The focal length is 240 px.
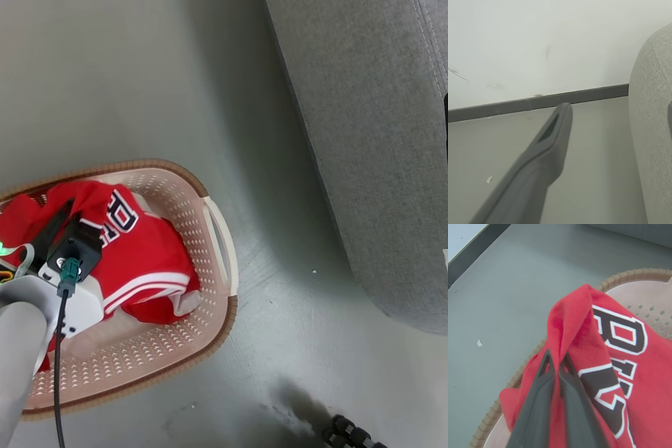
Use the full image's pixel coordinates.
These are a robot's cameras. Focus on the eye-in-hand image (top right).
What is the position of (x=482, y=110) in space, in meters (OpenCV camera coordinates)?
(-0.230, -0.005, 0.803)

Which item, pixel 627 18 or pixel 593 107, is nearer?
pixel 627 18

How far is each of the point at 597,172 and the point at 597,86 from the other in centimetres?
25.8

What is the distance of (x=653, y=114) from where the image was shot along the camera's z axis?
25.8 centimetres

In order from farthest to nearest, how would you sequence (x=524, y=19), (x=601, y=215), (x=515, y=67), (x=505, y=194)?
1. (x=515, y=67)
2. (x=524, y=19)
3. (x=601, y=215)
4. (x=505, y=194)

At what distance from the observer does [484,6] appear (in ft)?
1.88

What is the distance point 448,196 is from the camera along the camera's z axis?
25.11 inches

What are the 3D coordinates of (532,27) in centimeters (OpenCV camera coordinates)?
(-6.4, -20.2, 59.5)

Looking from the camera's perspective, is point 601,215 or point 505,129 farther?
point 505,129

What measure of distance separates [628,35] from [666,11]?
104mm

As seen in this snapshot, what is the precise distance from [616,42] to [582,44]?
0.283 ft

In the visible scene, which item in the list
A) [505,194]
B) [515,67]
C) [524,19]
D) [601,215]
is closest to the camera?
[505,194]

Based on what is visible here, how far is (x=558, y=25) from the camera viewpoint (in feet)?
1.92

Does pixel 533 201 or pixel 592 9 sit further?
pixel 592 9

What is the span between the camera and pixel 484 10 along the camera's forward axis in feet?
1.90

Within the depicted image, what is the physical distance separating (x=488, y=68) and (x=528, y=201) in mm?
661

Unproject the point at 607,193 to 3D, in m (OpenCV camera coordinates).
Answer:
(0.104, 0.177, 0.526)

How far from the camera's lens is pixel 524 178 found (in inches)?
2.98

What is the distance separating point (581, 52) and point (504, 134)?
32.0 centimetres

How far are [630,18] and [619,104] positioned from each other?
254 millimetres

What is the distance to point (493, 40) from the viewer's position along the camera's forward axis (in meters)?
0.63

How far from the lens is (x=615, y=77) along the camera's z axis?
0.68 meters

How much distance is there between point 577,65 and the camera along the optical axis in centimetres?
66.0
